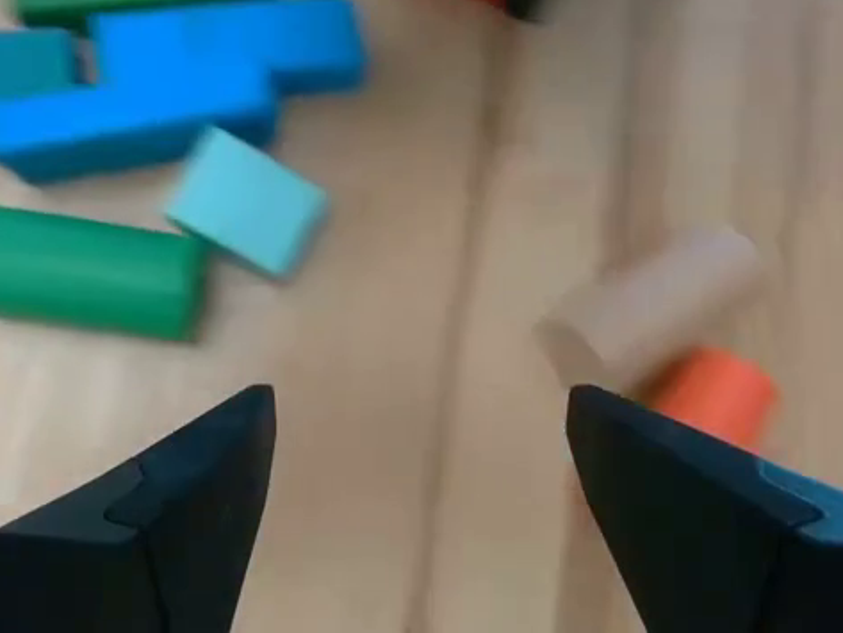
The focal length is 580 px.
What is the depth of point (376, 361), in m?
0.18
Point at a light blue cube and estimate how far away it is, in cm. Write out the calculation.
Position in the image: (243, 202)
Edge pixels: (186, 169), (310, 238)
Apparent size = sqrt((310 - 186)**2 + (238 - 169)**2) = 142 px
Actual size ~ 3.9 cm
Depth = focal length * actual size / apparent size = 580 * 3.9 / 142 = 15.9 cm
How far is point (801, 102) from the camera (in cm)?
21.3
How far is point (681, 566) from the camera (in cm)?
7.3
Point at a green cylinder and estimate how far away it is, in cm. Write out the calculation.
Position in the image: (68, 270)
Edge pixels: (63, 324), (79, 218)
Apparent size = sqrt((79 - 63)**2 + (324 - 218)**2) = 107 px
Actual size ~ 2.7 cm
Depth = focal length * actual size / apparent size = 580 * 2.7 / 107 = 14.6 cm
